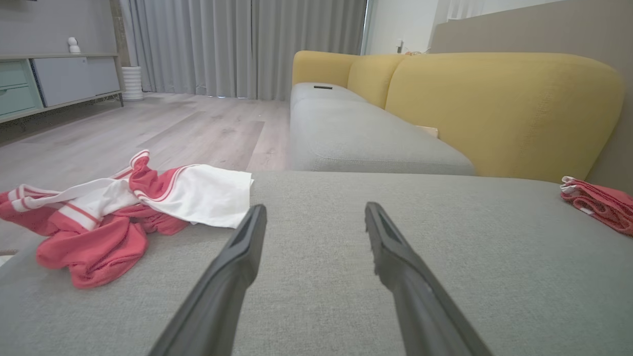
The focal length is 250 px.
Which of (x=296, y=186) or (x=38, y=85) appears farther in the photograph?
(x=38, y=85)

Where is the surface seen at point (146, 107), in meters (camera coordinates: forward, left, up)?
(2.630, 1.802, 0.748)

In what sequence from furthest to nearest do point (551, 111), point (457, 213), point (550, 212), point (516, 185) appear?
point (551, 111) → point (516, 185) → point (550, 212) → point (457, 213)

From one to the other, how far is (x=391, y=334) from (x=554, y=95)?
80.4 cm

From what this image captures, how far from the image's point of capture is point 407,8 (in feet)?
7.16

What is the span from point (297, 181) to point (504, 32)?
135.2 centimetres

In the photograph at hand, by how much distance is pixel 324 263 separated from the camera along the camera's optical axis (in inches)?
10.63

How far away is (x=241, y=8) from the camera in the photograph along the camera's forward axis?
327.3 centimetres

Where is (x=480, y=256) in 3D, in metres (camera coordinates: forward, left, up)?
(0.297, -0.200, -0.096)

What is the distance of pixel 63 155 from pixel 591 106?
90.99 inches

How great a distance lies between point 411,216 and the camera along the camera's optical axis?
1.194 ft

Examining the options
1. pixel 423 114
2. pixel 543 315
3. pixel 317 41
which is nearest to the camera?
pixel 543 315

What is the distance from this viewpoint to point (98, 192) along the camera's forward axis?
27.1 cm

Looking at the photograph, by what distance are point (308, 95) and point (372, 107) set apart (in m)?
0.51

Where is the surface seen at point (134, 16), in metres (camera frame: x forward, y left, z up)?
(3.170, 2.354, 2.091)

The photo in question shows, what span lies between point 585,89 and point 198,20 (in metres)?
3.93

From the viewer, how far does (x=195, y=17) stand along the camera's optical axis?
326.3 centimetres

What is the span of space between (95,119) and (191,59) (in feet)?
5.91

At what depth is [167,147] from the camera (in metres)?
1.61

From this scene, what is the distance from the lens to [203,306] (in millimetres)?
60

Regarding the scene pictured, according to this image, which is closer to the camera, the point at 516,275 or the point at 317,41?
the point at 516,275

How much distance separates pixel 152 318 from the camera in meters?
0.20

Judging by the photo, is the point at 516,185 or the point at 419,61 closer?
the point at 516,185
